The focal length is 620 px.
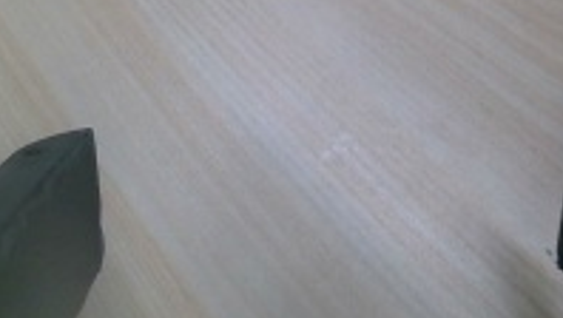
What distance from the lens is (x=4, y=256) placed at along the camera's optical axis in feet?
0.220

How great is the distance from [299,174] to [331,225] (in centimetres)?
1.4

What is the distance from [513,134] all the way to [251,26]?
0.231ft

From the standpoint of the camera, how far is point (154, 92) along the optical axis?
157 mm

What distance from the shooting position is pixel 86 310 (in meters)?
0.135

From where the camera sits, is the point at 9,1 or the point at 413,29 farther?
the point at 9,1

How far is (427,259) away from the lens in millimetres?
128

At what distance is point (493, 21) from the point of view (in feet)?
0.491

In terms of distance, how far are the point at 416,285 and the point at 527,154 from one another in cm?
3.8

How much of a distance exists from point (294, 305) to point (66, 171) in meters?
0.062

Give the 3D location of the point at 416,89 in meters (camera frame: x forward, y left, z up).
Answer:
(0.145, -0.032, 0.017)

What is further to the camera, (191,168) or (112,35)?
(112,35)

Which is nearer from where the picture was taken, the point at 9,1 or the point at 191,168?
the point at 191,168

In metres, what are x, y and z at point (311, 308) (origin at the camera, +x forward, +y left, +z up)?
(0.128, -0.006, -0.030)

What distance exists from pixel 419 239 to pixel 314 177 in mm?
27

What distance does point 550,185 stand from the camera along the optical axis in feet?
0.427

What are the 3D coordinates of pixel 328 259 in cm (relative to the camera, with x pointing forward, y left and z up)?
(13.2, -1.0, -2.1)

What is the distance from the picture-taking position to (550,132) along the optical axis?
13.5cm

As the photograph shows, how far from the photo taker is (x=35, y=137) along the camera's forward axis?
15.7cm

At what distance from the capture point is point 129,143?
0.152 meters

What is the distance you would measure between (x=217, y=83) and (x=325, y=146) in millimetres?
33
